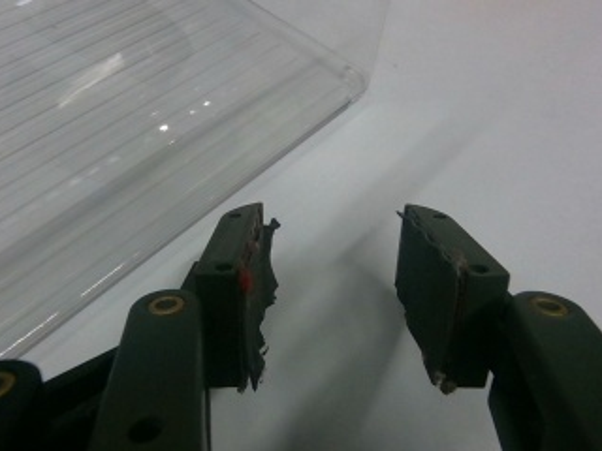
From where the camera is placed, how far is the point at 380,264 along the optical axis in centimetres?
11.6

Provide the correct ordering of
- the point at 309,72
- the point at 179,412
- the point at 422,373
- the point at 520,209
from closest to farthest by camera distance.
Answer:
the point at 179,412, the point at 422,373, the point at 520,209, the point at 309,72

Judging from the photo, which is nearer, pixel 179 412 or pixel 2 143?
pixel 179 412

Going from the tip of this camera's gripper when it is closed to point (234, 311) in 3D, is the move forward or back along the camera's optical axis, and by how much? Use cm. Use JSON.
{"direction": "back", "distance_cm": 4.1}

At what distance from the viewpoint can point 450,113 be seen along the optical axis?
0.491 ft

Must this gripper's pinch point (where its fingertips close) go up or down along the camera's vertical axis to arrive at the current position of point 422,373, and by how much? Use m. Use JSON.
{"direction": "down", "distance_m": 0.035}

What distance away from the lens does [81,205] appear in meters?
0.125

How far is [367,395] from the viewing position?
98 millimetres

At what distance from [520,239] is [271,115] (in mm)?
92

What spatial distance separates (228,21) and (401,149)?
0.096 m

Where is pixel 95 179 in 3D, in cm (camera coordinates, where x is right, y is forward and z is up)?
(-6.6, 12.9, 1.5)

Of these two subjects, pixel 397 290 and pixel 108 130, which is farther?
pixel 108 130

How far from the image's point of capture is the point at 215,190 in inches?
5.11

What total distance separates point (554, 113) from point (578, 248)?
2.32 inches

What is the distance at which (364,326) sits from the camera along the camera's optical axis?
10.7 centimetres

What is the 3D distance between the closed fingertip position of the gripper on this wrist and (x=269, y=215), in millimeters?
22

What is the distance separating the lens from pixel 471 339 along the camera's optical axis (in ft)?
0.236

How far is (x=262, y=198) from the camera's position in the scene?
127 mm

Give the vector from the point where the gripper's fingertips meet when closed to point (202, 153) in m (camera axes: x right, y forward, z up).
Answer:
(-0.042, 0.026, 0.027)

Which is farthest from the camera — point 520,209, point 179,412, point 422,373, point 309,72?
point 309,72

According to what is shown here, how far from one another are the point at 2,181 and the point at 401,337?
130 millimetres

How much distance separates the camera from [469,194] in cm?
13.1

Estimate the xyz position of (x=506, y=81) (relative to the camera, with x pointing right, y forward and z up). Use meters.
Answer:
(0.081, 0.161, 0.057)

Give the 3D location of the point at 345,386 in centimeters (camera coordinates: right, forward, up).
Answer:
(1.1, 9.9, -3.9)

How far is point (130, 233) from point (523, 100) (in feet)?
0.489

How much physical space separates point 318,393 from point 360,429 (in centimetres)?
1.2

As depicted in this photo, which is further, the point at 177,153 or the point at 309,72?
the point at 309,72
